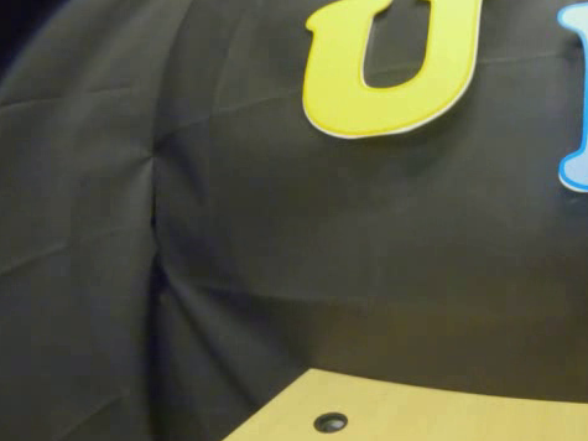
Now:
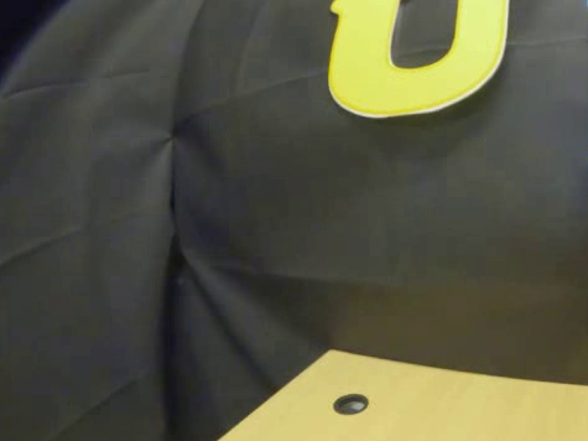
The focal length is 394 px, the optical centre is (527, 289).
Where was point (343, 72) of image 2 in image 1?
[317, 91]
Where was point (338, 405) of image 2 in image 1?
[318, 423]
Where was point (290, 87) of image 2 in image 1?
[267, 105]
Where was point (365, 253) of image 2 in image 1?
[342, 273]
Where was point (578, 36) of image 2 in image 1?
[549, 52]
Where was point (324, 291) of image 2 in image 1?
[303, 310]
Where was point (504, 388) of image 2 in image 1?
[482, 405]
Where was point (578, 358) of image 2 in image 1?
[554, 374]
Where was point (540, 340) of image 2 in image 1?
[516, 357]
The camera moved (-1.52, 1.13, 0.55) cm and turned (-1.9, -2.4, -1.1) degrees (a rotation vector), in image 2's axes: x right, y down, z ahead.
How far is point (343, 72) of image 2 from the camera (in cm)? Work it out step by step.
Match in image 1: (317, 91)
Lens distortion: too large to triangulate
Depth ≈ 52.9 cm
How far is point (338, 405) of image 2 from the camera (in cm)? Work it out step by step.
Match in image 1: (318, 423)
Lens distortion: too large to triangulate
Depth ≈ 62.6 cm
